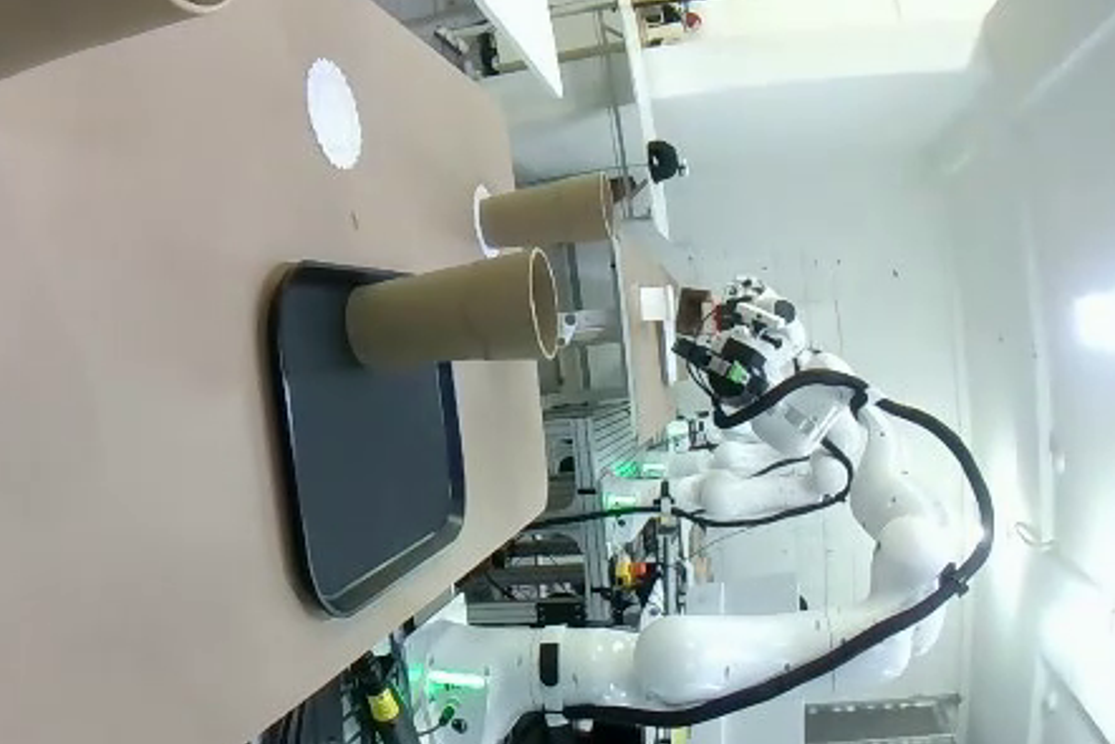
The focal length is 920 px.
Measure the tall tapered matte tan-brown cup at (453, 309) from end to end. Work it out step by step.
True size ~ 16.8 cm
Edges: (346, 316), (555, 303)
Size in pixels = sqrt((555 - 346)**2 + (316 - 303)**2) = 209 px
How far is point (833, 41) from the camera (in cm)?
366.6
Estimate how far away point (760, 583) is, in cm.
282.8
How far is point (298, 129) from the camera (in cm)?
66.7
